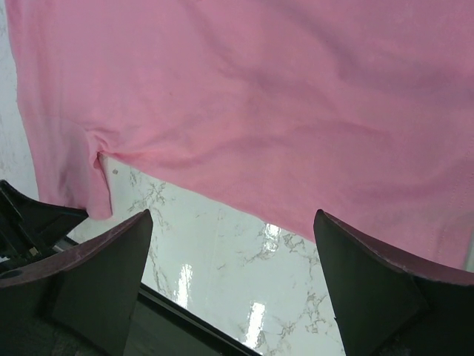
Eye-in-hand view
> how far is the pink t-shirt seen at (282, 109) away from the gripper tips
14.2 centimeters
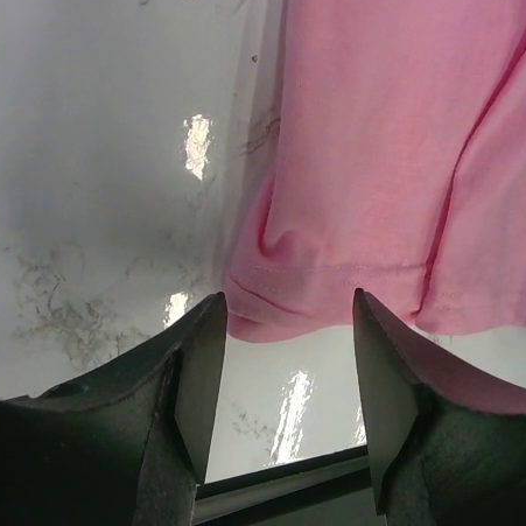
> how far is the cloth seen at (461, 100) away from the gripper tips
10.8 centimeters
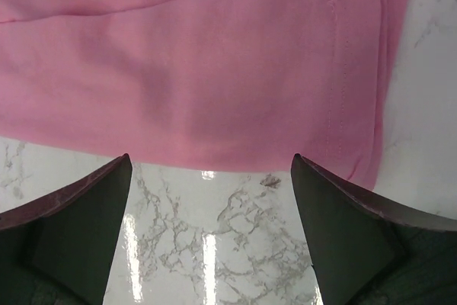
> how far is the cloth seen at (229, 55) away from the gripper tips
6.9 centimeters
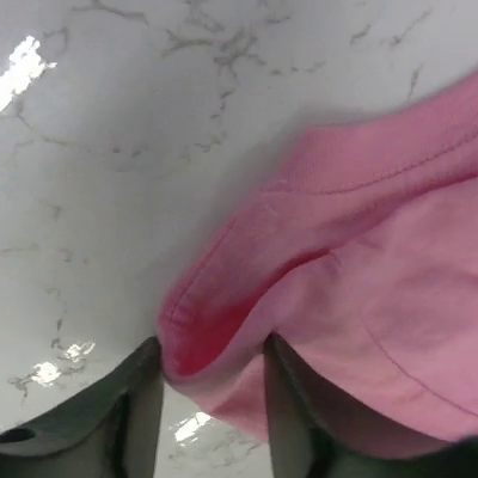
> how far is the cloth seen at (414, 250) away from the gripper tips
7.1 centimeters
